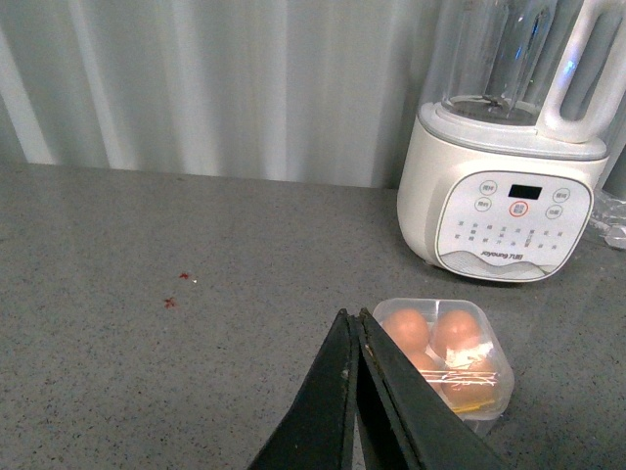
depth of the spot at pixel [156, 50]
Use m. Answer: It's about 0.598 m away.
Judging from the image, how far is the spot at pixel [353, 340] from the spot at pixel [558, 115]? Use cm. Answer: Just about 44.5 cm.
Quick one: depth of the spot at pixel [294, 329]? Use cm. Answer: About 39.0 cm.
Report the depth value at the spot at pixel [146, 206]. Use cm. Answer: Approximately 59.7 cm.
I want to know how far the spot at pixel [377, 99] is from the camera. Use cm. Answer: Looks like 61.6 cm.
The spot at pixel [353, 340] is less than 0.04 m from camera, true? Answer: no
